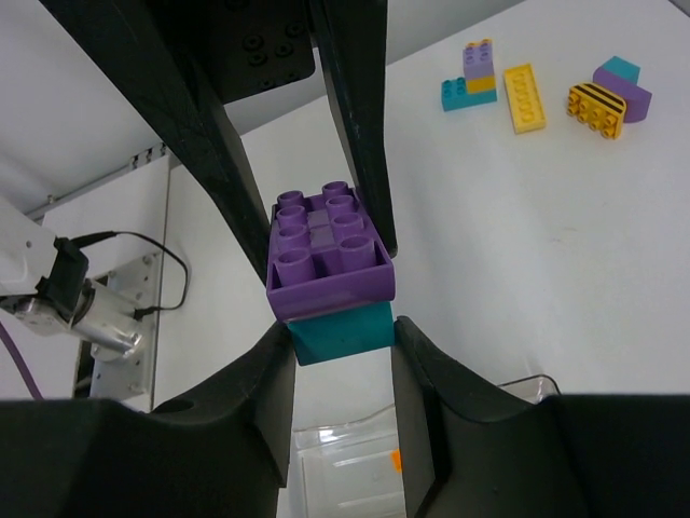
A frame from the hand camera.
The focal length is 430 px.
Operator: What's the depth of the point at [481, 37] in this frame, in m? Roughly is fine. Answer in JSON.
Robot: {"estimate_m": 0.56}
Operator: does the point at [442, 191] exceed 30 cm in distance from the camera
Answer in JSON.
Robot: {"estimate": true}
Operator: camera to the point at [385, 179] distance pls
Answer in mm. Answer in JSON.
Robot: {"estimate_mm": 129}
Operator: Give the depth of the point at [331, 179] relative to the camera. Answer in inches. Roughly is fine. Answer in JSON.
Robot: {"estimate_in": 21}
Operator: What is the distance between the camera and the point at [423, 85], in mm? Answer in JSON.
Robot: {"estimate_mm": 560}
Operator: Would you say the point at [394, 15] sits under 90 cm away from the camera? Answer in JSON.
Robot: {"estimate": true}
